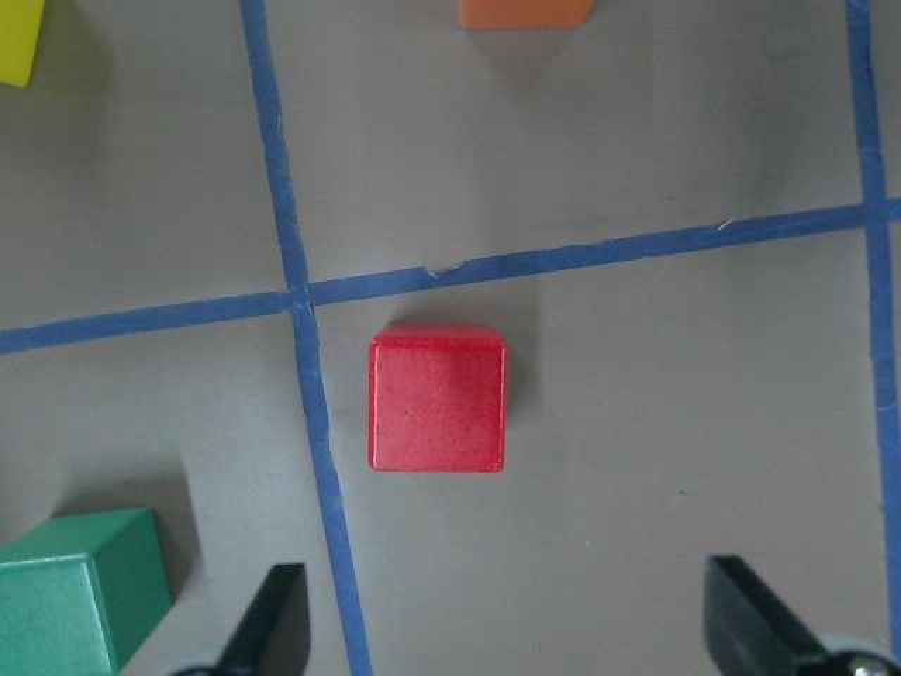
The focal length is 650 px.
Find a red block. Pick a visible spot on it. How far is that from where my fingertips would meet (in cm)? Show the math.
Where the fingertips would meet: at (501, 573), depth ≈ 16.0 cm
Red block: at (437, 376), depth ≈ 23.2 cm
Forward = object depth − fingertip depth = 23.2 − 16.0 = 7.2 cm
Right of the fingertips ≈ -1.8 cm
Down from the fingertips ≈ -4.4 cm
Distance = √(forward² + right² + down²) = √(7.2² + (-1.8)² + (-4.4)²) = 8.6 cm
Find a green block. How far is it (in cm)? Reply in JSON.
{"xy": [82, 580], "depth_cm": 24.0}
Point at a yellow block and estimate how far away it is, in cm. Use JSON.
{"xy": [14, 28], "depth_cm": 24.7}
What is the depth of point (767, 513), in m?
0.288
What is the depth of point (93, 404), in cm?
28.3
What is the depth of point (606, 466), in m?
0.286
